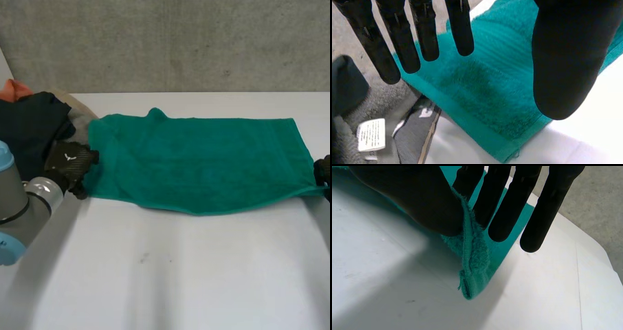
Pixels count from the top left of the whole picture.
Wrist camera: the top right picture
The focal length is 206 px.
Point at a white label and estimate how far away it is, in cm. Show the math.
Position in the image: (372, 135)
Edges: (356, 136), (385, 134)
Size in pixels = √((385 − 356)² + (136 − 134)²) = 29 px
True size ≈ 2.7 cm
Depth = focal length × true size ÷ size in pixels = 206 × 2.7 ÷ 29 = 19.2 cm
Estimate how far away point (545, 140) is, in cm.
13.6
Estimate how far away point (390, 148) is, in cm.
20.4
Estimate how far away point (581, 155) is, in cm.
11.6
